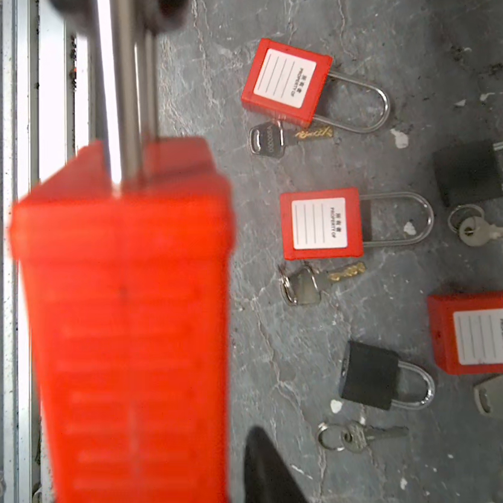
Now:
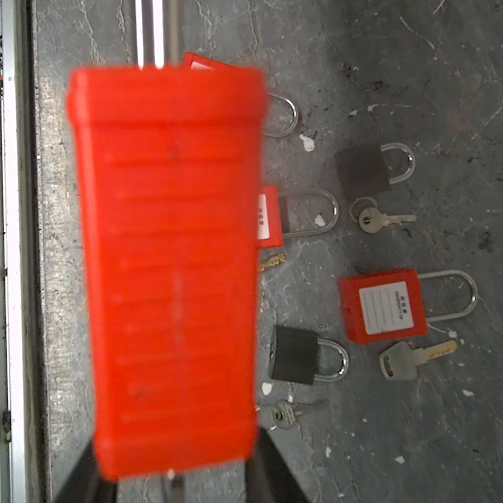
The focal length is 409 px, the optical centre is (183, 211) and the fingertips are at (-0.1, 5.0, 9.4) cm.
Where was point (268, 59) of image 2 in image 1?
[357, 41]
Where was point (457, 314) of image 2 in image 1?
out of view
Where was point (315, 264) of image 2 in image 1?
[401, 277]
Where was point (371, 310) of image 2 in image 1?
[467, 337]
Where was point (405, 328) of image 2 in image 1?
out of view
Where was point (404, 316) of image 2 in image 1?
out of view
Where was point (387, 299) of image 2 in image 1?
[490, 327]
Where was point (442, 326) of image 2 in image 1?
out of view
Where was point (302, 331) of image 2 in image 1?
[380, 351]
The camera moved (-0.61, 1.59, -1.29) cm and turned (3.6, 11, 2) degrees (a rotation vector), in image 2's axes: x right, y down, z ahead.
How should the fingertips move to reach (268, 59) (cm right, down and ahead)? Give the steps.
Match in image 1: (357, 41)
Lens distortion: small
With the camera's turn undone = (357, 41) rotated by (-3.6, -11, -2) degrees = (262, 75)
Shift in y = 75 - 59 = 16 px
Pixels from centre = 75 - 211 = -136 px
Depth = (focal length * move down - pixels from centre * move ahead) / shift = (409 * 1.59 - (-136) * (-1.29)) / 16 = (650.31 - 175.44) / 16 = 474.87 / 16 = 29.7 cm
Right of the camera ≈ 6.2 cm
Down from the camera ≈ -10.4 cm
From the fingertips = (right, down, depth) - fingertips = (6.2, -10.4, 29.7) - (-0.1, 5.0, 9.4) = (6.3, -15.4, 20.3) cm
Between the fingers? no
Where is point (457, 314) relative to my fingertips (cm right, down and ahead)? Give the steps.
Match in image 1: out of view, so can't triangulate
Depth ≈ 26.7 cm
Right of the camera ≈ 18.0 cm
Down from the camera ≈ 6.3 cm
From the fingertips = (right, down, depth) - fingertips = (18.0, 6.3, 26.7) - (-0.1, 5.0, 9.4) = (18.1, 1.3, 17.3) cm
Between the fingers? no
